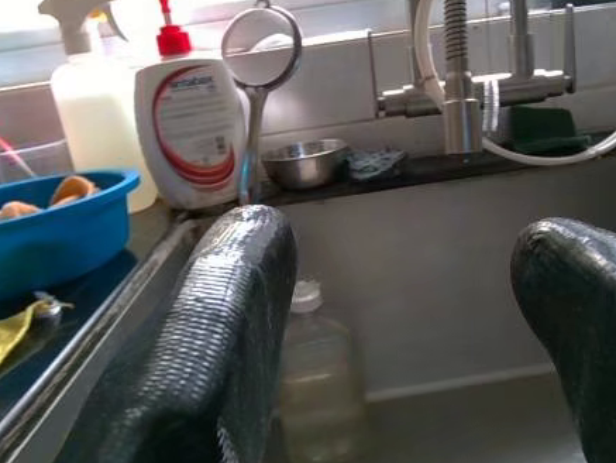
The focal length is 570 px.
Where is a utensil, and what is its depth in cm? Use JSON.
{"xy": [302, 165], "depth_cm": 51.1}
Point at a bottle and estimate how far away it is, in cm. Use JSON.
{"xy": [92, 88], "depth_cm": 50.7}
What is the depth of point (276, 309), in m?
0.085
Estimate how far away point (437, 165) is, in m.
0.533
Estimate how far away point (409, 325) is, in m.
0.565
